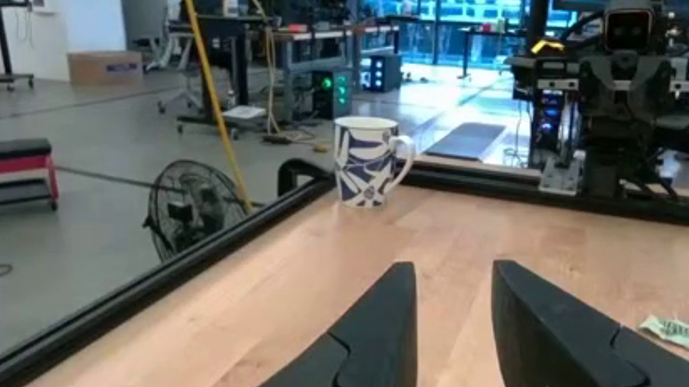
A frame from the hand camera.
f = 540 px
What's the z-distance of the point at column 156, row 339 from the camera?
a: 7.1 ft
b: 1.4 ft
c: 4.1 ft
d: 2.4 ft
b
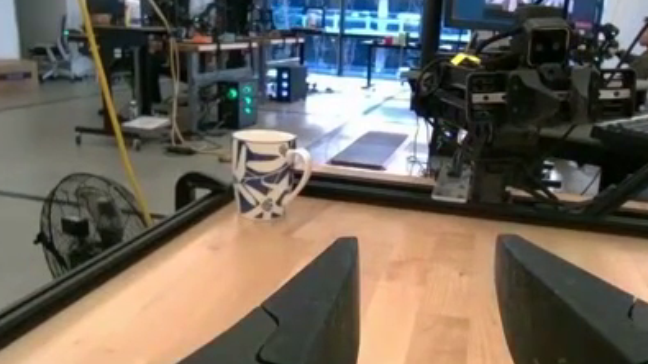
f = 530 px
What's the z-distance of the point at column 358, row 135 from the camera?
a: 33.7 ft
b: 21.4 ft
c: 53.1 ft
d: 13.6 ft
d
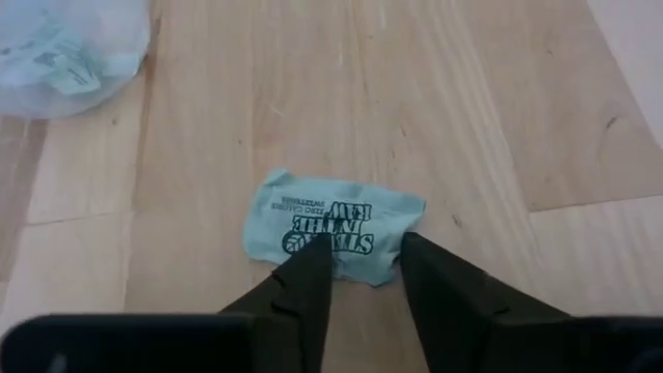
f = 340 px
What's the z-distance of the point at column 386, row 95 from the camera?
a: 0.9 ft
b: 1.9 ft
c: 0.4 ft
c
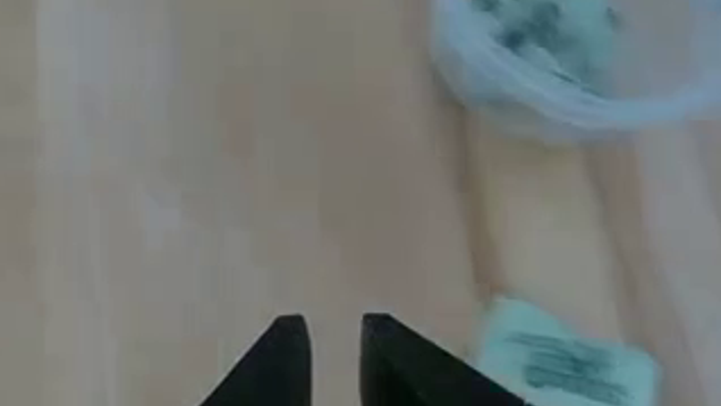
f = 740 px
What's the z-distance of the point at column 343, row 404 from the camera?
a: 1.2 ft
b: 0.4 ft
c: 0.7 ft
c
